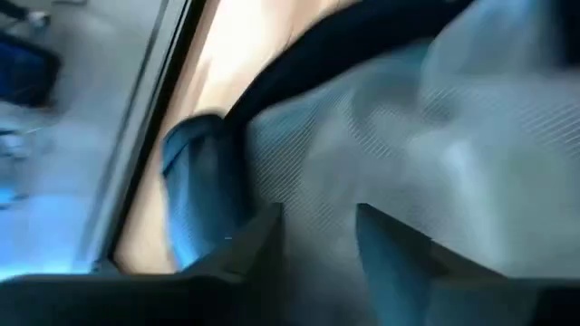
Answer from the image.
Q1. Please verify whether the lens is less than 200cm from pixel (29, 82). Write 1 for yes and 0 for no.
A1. 0

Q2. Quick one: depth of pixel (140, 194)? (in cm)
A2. 42.9cm

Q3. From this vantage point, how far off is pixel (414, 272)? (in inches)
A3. 2.6in

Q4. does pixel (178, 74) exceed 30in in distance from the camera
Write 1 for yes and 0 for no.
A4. 0

